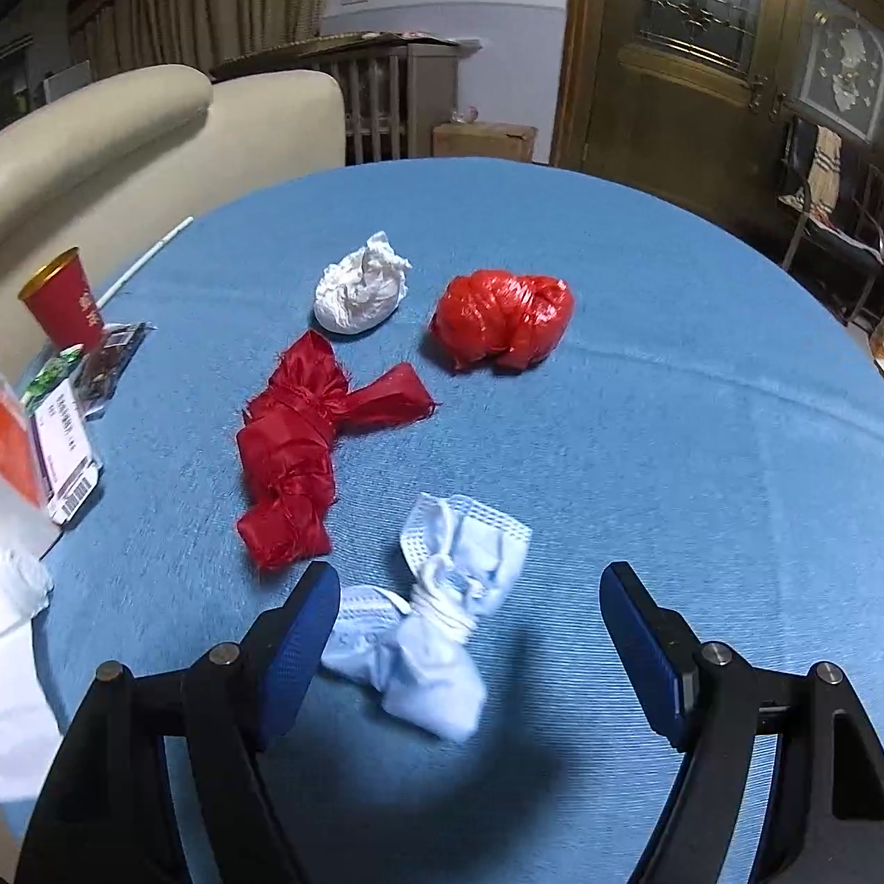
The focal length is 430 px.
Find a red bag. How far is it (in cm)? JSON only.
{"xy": [501, 320], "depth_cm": 21.2}
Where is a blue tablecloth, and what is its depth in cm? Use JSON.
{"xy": [676, 431], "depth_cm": 21.4}
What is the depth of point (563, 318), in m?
0.217
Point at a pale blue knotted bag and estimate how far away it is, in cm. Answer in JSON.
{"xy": [429, 618], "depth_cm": 12.8}
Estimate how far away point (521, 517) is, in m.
0.181
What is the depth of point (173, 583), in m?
0.152
